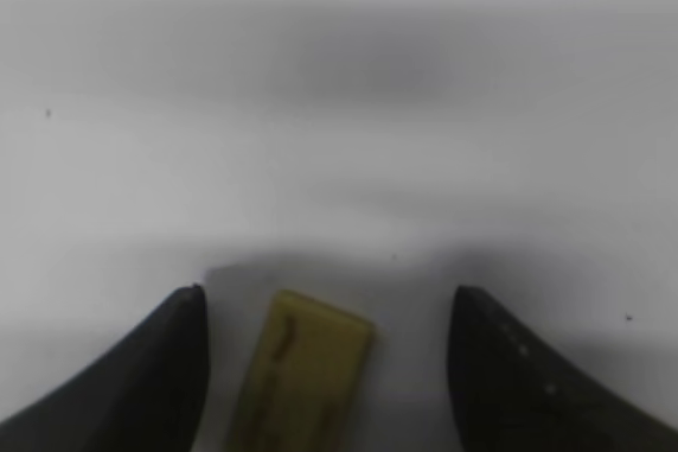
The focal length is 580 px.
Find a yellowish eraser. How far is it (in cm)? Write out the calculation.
Position in the image: (300, 394)
Edges: (247, 372), (351, 408)
Size in the image = sqrt((351 - 247)^2 + (408 - 372)^2) = 110 px
True size ≈ 2.2 cm
Depth = focal length * true size / size in the image = 580 * 2.2 / 110 = 11.6 cm
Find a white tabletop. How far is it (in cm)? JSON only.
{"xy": [314, 123], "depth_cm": 13.0}
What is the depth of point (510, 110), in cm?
12.7
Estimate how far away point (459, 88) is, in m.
0.128
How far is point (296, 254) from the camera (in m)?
0.128
